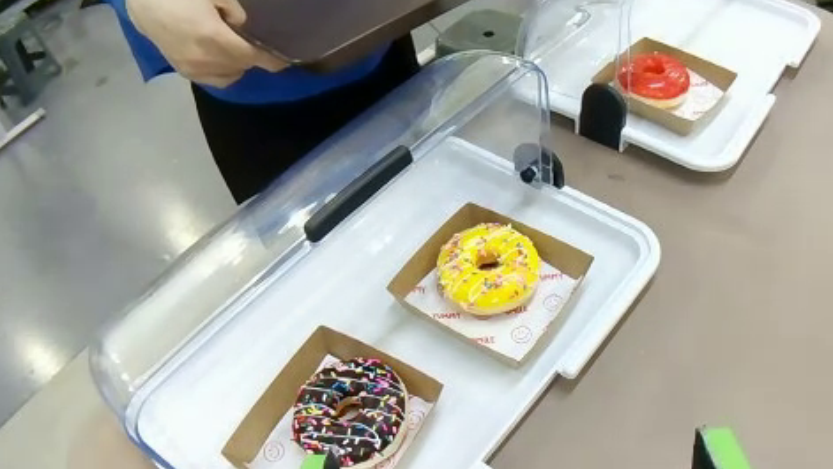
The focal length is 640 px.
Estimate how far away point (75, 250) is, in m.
1.819
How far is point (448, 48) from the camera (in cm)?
181.1
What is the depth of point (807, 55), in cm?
83.2
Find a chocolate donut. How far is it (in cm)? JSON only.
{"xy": [351, 407], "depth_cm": 47.6}
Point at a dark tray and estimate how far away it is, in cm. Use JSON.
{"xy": [328, 0], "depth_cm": 56.7}
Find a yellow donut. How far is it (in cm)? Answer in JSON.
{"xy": [489, 266], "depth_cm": 58.4}
